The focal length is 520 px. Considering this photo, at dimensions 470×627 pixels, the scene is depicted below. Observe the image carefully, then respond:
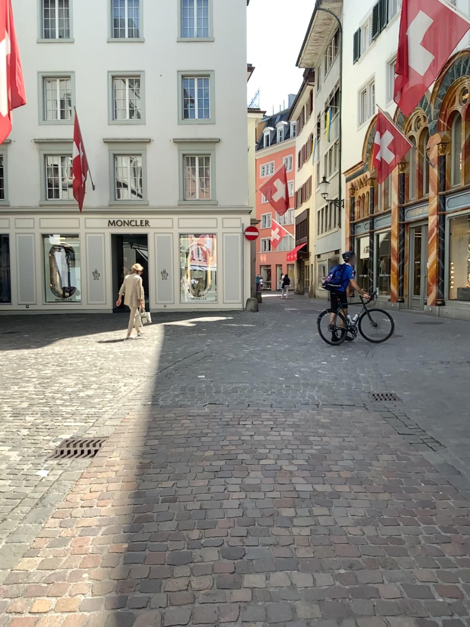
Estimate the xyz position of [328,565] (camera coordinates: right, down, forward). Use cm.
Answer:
(44, 122, 251)

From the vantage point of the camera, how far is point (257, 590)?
7.61ft

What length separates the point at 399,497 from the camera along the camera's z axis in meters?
3.28

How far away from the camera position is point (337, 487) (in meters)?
3.41

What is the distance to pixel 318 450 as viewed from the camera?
4094 mm

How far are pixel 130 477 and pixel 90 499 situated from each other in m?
0.39

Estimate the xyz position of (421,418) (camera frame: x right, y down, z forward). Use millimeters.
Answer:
(1732, 1002, 4902)

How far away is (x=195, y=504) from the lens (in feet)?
10.4

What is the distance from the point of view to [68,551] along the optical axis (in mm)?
2678

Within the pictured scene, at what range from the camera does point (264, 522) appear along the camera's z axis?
116 inches

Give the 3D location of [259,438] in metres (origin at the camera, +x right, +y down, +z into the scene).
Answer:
(0.20, 1.07, 4.41)

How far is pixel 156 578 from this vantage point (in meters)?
2.43

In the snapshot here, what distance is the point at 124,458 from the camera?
13.1 ft

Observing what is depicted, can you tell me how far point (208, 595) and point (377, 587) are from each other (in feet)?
2.48
